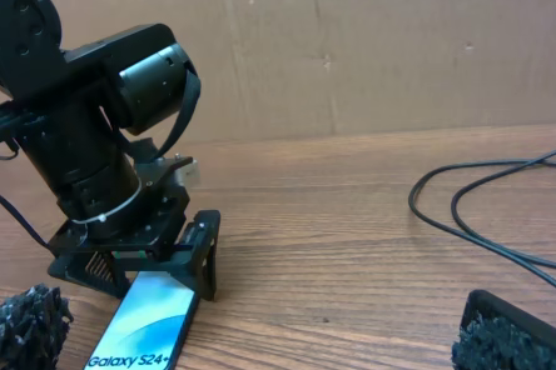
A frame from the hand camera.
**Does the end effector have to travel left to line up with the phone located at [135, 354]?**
Yes

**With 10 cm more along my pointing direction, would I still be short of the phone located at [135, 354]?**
Yes

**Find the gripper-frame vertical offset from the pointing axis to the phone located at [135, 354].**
Down: 20.0 cm

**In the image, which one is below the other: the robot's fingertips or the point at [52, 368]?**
The point at [52, 368]

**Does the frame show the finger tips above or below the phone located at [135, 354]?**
Above

